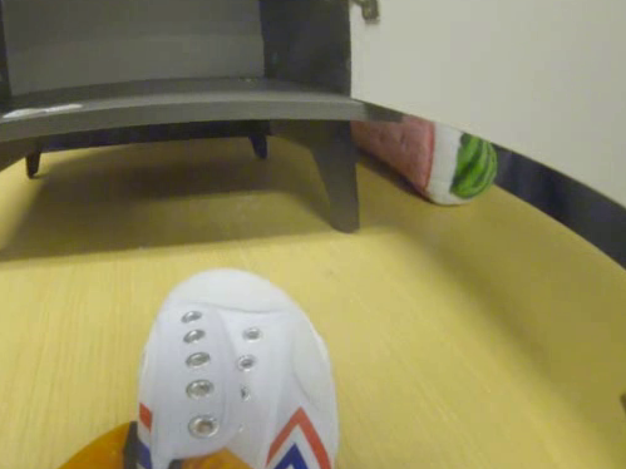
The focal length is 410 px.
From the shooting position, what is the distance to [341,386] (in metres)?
0.211

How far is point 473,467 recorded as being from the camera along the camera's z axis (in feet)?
0.553

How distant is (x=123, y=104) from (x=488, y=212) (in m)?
0.442

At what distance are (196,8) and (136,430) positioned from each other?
54.4 centimetres

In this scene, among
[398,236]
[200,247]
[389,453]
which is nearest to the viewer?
[389,453]

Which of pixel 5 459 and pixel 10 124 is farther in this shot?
pixel 10 124

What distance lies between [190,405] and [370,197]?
38.7 cm

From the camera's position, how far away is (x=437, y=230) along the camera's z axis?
0.423 meters

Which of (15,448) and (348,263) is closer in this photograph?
(15,448)

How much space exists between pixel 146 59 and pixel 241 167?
0.680ft

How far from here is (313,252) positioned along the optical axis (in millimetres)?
340

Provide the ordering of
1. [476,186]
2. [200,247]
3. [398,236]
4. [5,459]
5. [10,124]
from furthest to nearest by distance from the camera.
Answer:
[476,186]
[398,236]
[200,247]
[10,124]
[5,459]

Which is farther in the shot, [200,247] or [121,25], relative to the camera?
[121,25]

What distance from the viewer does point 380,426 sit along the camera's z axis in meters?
0.188

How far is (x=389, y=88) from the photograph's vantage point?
27.7 cm

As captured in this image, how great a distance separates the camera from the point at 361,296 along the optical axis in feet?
0.958

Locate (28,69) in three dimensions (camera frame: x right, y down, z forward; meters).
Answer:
(-0.328, -0.255, 0.387)

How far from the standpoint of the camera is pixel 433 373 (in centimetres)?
23.0

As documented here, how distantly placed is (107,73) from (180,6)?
14.3 centimetres

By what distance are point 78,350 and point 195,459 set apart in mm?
133

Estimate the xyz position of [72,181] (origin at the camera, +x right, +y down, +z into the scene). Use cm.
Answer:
(-29.0, -8.2, 44.0)

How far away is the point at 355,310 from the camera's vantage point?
277mm

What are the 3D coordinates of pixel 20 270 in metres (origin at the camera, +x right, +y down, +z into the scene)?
(-0.221, 0.029, 0.256)
